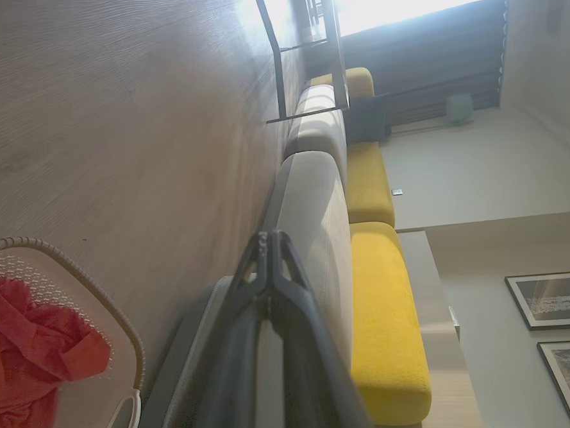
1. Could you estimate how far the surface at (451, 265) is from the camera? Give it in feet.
9.0 feet
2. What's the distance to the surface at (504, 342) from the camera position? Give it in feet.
7.0 feet
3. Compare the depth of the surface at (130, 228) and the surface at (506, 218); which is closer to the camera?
The surface at (130, 228)
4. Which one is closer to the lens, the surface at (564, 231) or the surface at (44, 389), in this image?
The surface at (44, 389)
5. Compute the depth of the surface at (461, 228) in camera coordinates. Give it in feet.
8.8 feet
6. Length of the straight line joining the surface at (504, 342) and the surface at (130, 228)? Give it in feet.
8.2 feet
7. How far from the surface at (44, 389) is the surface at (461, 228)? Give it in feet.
9.6 feet
